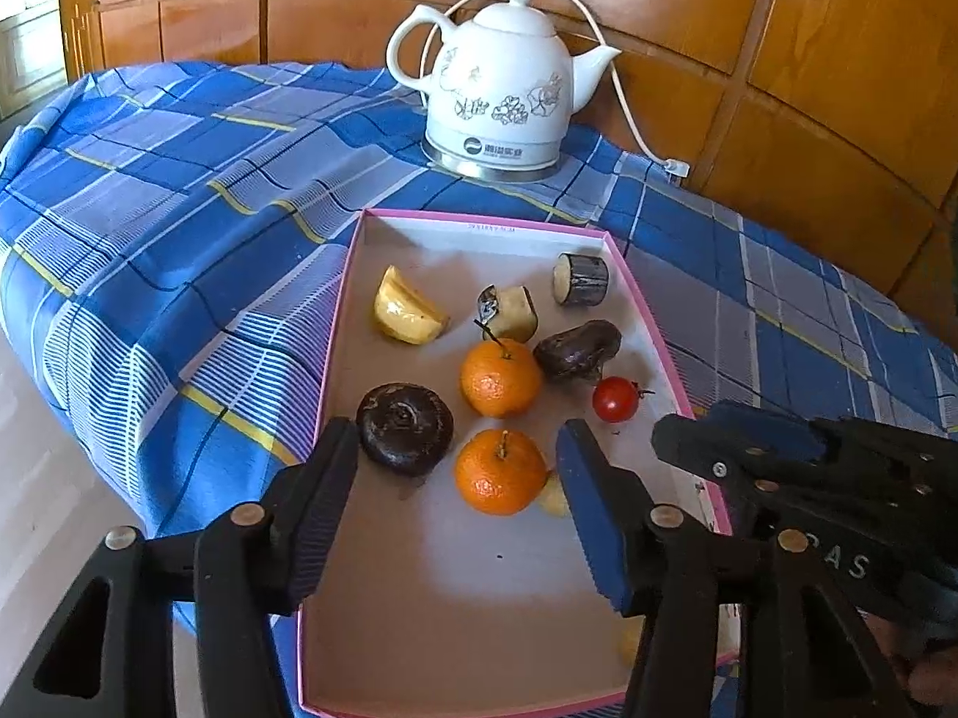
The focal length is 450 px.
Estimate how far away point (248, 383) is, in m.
0.229
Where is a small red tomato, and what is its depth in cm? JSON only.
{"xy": [615, 397], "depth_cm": 22.8}
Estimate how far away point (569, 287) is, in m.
0.285
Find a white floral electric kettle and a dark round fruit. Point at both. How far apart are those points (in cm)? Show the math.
White floral electric kettle: pixel (505, 86), depth ≈ 37.4 cm
Dark round fruit: pixel (407, 424), depth ≈ 19.9 cm
Gap across the image ≈ 26.3 cm
Depth gap = 37.4 − 19.9 = 17.5 cm
Distance = √(gap across the image² + depth gap²) = √(26.3² + 17.5²) = 31.6 cm
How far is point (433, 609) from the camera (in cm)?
15.8
